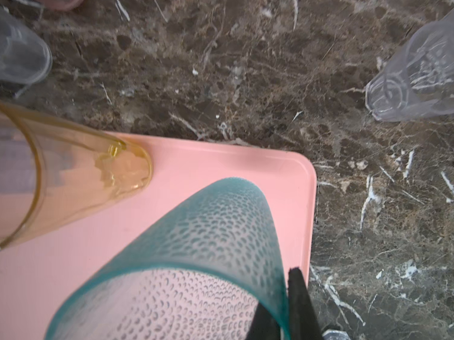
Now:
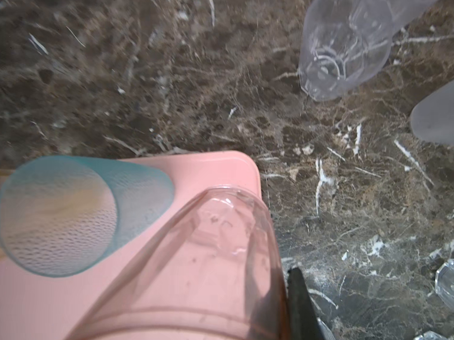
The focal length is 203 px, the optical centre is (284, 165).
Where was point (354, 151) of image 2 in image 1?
[404, 175]
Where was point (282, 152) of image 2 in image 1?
[338, 163]
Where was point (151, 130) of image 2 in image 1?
[217, 116]
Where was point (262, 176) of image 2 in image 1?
[316, 182]
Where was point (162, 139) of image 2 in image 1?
[226, 128]
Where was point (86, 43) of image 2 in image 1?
[170, 19]
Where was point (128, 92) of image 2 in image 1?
[202, 75]
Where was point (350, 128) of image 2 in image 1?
[403, 152]
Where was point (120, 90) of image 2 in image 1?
[194, 71]
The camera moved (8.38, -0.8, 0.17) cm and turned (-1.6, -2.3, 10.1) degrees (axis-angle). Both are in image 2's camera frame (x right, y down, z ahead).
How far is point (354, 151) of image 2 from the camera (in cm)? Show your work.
In image 1: (404, 175)
Lens distortion: small
Without the rotation = (404, 175) rotated by (1.6, 2.3, -10.1) degrees = (415, 147)
Parallax in x = 415 - 354 = 61 px
Pixels from centre = 415 - 284 = 131 px
Depth = (focal length * move right - pixels from centre * move ahead) / parallax = (203 * 8.38 - 131 * 0.17) / 61 = (1701.14 - 22.27) / 61 = 1678.87 / 61 = 27.5 cm
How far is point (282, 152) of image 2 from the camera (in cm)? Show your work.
In image 1: (338, 163)
Lens distortion: small
Without the rotation = (338, 163) rotated by (1.6, 2.3, -10.1) degrees = (345, 147)
Parallax in x = 345 - 282 = 63 px
Pixels from centre = 345 - 284 = 61 px
Depth = (focal length * move right - pixels from centre * move ahead) / parallax = (203 * 8.38 - 61 * 0.17) / 63 = (1701.14 - 10.37) / 63 = 1690.77 / 63 = 26.8 cm
